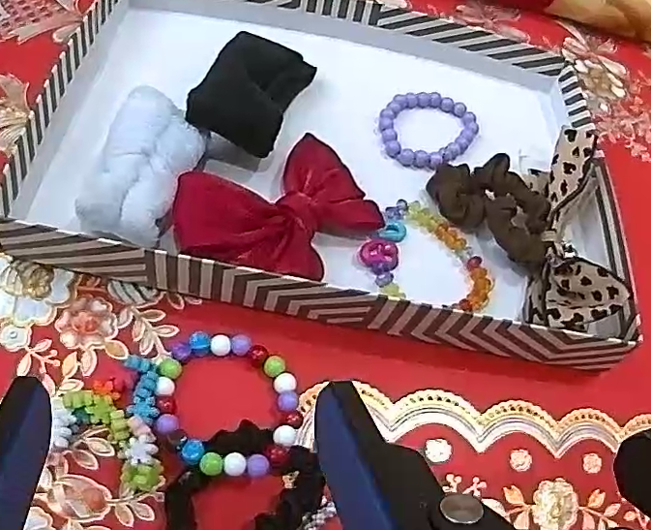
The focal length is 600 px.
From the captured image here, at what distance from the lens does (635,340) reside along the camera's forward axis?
276 mm

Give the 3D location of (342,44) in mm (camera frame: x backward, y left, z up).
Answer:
(-402, -17, 154)

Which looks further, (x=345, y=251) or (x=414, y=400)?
(x=345, y=251)

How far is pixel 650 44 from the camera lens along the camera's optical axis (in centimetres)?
52.4

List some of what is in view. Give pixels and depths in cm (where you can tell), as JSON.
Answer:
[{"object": "striped tray", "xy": [285, 290], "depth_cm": 25.8}, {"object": "multicolour bead bracelet", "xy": [278, 385]}, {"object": "black scrunchie", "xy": [237, 515], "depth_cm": 23.2}, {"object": "black cloth", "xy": [251, 89], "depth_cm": 29.8}, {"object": "red bow", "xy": [266, 215], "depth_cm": 28.6}]

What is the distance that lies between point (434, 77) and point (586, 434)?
0.253m

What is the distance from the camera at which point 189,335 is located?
268 millimetres

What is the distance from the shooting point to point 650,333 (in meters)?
0.329

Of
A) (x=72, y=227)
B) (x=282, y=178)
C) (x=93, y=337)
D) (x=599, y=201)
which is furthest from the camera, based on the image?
(x=599, y=201)

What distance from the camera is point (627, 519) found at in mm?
264

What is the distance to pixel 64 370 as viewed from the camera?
246 mm

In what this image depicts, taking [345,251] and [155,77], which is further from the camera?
[155,77]

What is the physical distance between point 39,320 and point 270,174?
0.146m

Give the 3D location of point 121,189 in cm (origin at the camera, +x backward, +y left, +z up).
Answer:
(-26.1, 9.3, 3.5)

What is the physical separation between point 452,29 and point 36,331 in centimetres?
32.8

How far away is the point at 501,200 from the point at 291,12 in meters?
0.193

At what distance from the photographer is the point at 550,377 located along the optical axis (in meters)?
0.298

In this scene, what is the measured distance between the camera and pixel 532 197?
0.329m
